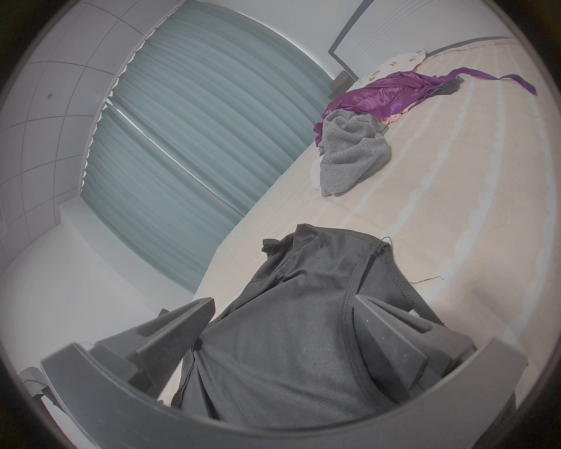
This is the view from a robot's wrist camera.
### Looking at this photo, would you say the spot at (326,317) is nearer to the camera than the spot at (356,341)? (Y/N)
N

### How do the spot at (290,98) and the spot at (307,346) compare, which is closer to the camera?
the spot at (307,346)

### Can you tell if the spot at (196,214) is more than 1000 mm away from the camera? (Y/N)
Y

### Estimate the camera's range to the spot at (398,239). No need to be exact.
134 mm

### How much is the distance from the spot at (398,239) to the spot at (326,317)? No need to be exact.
111 mm

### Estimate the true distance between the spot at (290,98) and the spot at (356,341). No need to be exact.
1687 mm

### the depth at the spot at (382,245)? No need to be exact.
138 mm

